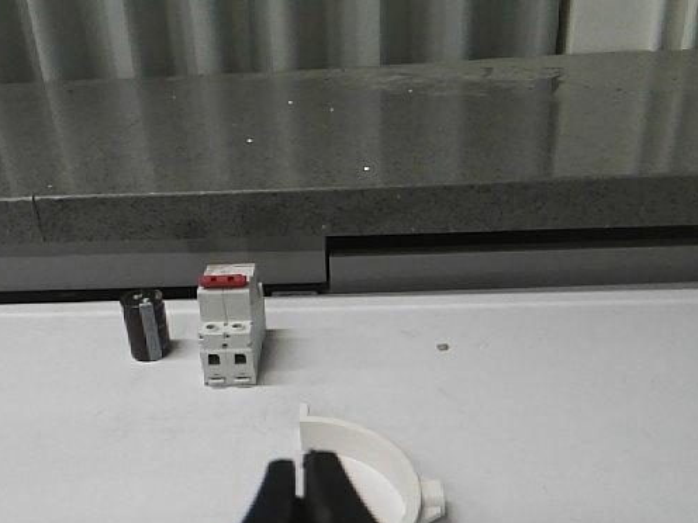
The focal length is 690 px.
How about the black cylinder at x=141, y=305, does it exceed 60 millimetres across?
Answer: no
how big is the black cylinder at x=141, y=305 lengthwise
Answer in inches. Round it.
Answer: roughly 2 inches
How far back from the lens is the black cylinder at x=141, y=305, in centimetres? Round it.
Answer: roughly 49 centimetres
